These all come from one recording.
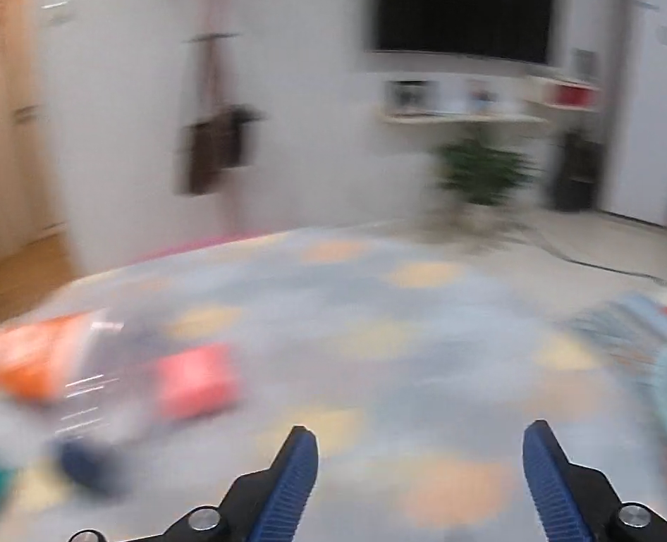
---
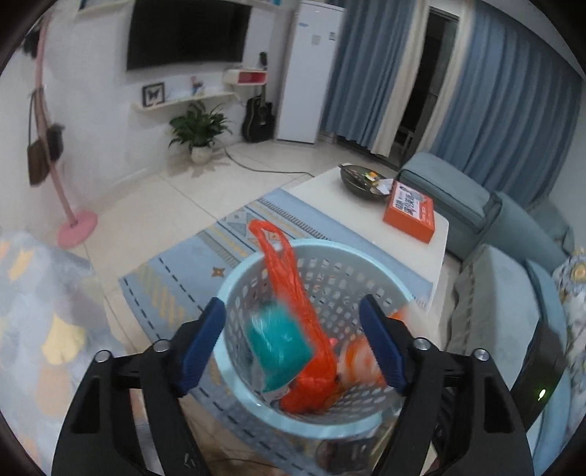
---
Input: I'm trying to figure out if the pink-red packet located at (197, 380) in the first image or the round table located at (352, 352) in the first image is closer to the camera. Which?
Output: Looks like the pink-red packet.
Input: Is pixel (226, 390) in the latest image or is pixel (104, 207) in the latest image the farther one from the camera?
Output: Looks like pixel (104, 207) in the latest image.
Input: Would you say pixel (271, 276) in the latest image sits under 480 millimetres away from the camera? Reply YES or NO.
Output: YES
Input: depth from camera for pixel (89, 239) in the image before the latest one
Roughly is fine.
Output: Estimated at 1631 millimetres.
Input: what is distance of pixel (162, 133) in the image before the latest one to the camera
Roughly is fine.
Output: 1559 millimetres from the camera.
